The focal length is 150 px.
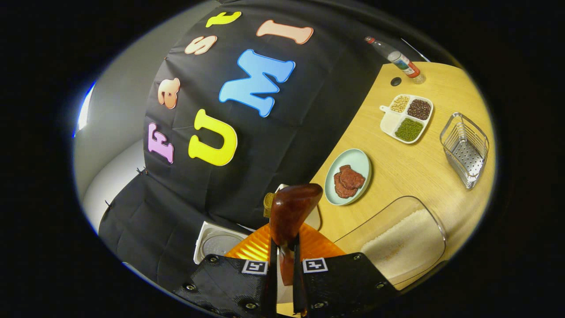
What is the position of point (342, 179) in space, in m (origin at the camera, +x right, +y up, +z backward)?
(0.194, -0.068, -0.439)

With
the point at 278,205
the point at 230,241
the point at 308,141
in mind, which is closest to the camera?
the point at 278,205

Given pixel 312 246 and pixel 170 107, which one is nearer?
pixel 312 246

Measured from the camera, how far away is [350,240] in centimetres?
30.5

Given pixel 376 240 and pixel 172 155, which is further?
pixel 172 155

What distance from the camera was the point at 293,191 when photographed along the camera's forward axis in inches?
3.16

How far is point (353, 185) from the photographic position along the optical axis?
38.5cm

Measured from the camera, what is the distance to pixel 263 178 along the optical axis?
83.6 centimetres

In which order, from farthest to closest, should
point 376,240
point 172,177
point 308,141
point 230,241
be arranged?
point 172,177 > point 308,141 > point 230,241 > point 376,240

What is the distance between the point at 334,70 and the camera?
51.7 cm

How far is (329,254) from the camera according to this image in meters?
0.076

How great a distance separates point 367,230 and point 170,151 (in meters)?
1.170

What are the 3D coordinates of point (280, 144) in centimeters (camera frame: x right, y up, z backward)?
(-1.6, 10.0, -74.2)

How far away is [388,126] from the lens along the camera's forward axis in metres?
0.323

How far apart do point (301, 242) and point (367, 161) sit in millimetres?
370

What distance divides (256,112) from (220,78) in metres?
0.310

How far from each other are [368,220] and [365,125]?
37.6cm

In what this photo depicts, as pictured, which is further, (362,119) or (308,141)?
(308,141)

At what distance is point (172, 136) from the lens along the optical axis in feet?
2.376

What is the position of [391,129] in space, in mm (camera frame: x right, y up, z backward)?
(308, 104, -309)

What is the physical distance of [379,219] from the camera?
0.841ft

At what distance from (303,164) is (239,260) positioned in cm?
73.9

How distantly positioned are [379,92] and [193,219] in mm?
1511
